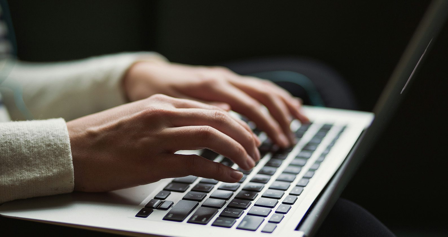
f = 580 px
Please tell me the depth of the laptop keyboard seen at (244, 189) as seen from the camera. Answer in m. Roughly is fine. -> 0.52 meters.
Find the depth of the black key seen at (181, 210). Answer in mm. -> 481 millimeters.
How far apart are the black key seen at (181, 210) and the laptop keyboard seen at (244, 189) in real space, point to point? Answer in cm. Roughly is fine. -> 7 centimeters.
